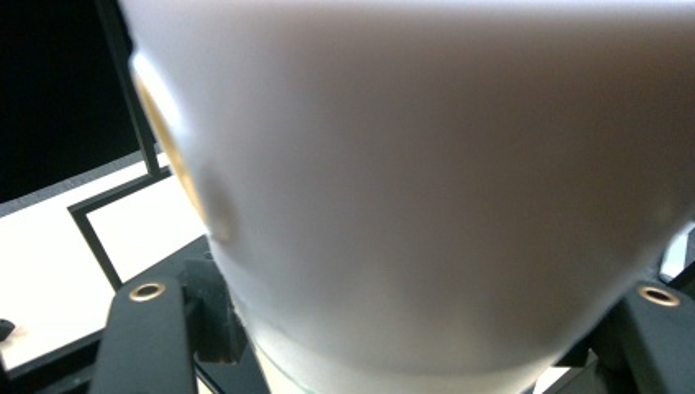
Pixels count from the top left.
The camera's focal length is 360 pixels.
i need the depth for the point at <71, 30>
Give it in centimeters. About 113.0 cm from the camera.
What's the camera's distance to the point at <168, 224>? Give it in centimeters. The depth is 42.4 cm.
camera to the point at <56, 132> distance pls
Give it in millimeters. Maybe 1222 mm.
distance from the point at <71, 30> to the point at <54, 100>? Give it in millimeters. I'd say 236 mm.
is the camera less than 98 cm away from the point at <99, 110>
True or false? false
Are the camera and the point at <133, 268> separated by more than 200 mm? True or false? true
